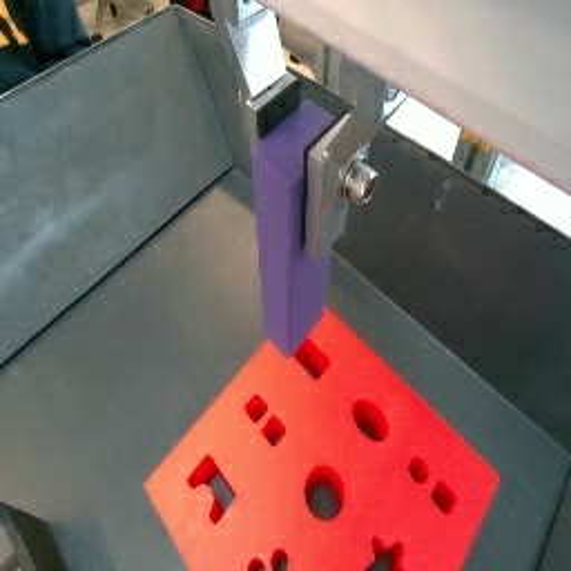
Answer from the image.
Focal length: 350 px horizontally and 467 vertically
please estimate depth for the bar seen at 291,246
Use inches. The bar seen at 291,246 sits about 5.6 in away.
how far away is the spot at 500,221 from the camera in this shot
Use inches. The camera is 13.1 in from the spot at 500,221.
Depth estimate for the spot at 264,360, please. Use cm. Its depth is about 37.0 cm.
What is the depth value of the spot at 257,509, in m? The spot at 257,509 sits about 0.304 m away.
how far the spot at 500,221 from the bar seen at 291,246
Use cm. About 28.4 cm.
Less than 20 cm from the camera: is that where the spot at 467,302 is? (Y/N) N
